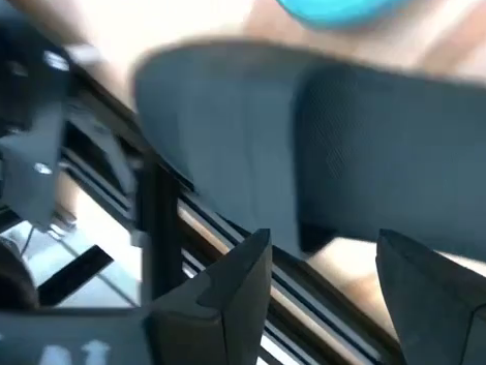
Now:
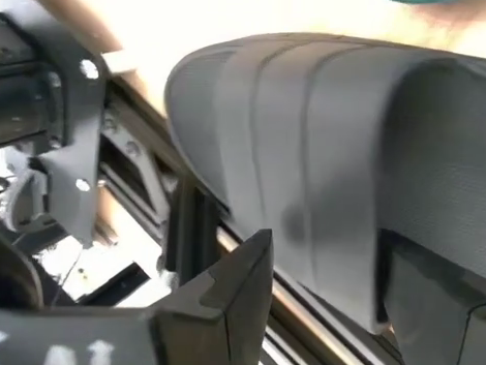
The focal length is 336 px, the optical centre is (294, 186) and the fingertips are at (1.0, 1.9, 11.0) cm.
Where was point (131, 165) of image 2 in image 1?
[94, 148]
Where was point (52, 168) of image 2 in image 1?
[7, 153]
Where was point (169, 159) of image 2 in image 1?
[132, 140]
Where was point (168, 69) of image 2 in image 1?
[128, 61]
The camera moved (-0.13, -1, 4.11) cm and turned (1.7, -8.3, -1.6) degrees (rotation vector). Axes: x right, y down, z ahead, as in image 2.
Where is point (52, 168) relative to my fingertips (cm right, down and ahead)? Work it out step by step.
Same point in image 1: (7, 153)
Lens distortion: small
Without the rotation = (7, 153) rotated by (-1.7, 8.3, 1.6) degrees = (84, 159)
Parallax in x = 84 - 52 = 32 px
Pixels from centre = 84 - 294 = -210 px
Depth = (focal length * move right - pixels from centre * move ahead) / parallax = (336 * (-0.13) - (-210) * 4.11) / 32 = (-43.68 - (-863.1)) / 32 = 819.42 / 32 = 25.6 cm
Right of the camera: about -18.7 cm
Down from the camera: about -1.4 cm
Offset = (right, down, depth) - fingertips = (-18.7, -1.4, 25.6) - (1.0, 1.9, 11.0) = (-19.7, -3.3, 14.6) cm
Between the fingers? no
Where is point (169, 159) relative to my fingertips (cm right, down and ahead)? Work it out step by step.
Same point in image 1: (132, 140)
Lens distortion: small
Without the rotation = (132, 140) rotated by (-1.7, 8.3, 1.6) degrees = (190, 149)
Parallax in x = 190 - 169 = 21 px
Pixels from centre = 190 - 294 = -104 px
Depth = (focal length * move right - pixels from centre * move ahead) / parallax = (336 * (-0.13) - (-104) * 4.11) / 21 = (-43.68 - (-427.44)) / 21 = 383.76 / 21 = 18.3 cm
Right of the camera = (x - centre x) * depth / focal length = (169 - 294) * 18.3 / 336 = -6.8 cm
Down from the camera = (y - centre y) * depth / focal length = (159 - 186) * 18.3 / 336 = -1.5 cm
Offset = (right, down, depth) - fingertips = (-6.8, -1.5, 18.3) - (1.0, 1.9, 11.0) = (-7.8, -3.4, 7.3) cm
Between the fingers? no
